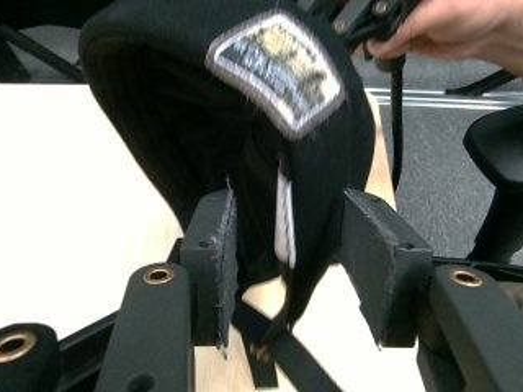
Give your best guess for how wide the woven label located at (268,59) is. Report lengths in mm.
roughly 38 mm
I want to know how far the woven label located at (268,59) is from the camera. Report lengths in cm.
roughly 10.3 cm
